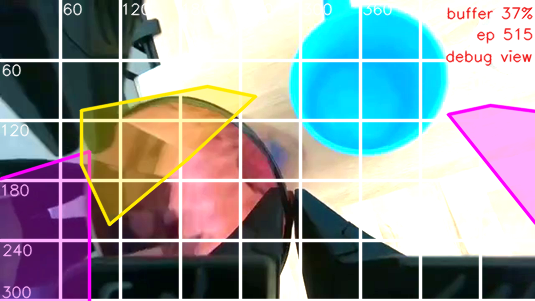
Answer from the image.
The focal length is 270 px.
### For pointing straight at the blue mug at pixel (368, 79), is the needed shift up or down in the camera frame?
up

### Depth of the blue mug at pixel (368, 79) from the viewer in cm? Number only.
22.0

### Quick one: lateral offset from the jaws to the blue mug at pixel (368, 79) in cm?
7.2 to the right

